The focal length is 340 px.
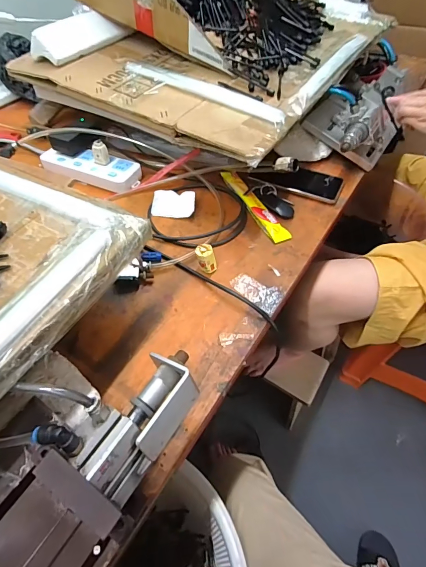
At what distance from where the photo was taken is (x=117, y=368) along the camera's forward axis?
0.42 meters

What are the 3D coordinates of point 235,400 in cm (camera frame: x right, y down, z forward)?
(6.5, 34.5, 105.3)

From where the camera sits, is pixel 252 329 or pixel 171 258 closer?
pixel 252 329

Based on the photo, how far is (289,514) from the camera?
1.681ft

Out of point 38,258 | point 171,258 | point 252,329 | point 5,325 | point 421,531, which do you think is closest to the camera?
point 5,325

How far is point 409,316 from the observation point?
24.79 inches

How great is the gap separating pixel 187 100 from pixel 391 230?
2.293 ft

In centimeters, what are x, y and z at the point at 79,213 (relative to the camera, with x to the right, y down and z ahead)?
(-15.1, -8.1, 37.3)

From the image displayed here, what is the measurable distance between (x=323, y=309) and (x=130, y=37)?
0.69 m

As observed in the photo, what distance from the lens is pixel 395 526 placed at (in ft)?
3.28

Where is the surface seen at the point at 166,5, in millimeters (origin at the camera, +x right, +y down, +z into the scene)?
(-82, -494, 571)

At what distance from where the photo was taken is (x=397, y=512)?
101.5cm

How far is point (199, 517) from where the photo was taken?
56.4 cm

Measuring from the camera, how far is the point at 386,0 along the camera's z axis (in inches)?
63.29

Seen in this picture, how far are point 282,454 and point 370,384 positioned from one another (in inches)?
13.70

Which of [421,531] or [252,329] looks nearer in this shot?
[252,329]

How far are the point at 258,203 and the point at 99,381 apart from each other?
0.39 metres

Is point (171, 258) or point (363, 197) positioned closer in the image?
point (171, 258)

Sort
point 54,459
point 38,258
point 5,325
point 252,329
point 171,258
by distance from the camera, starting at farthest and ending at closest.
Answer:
point 171,258
point 252,329
point 38,258
point 5,325
point 54,459

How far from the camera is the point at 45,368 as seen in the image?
14.24 inches

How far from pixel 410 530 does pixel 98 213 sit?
1153 millimetres

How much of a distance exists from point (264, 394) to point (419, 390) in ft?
1.45

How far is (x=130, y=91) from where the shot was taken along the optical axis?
584mm
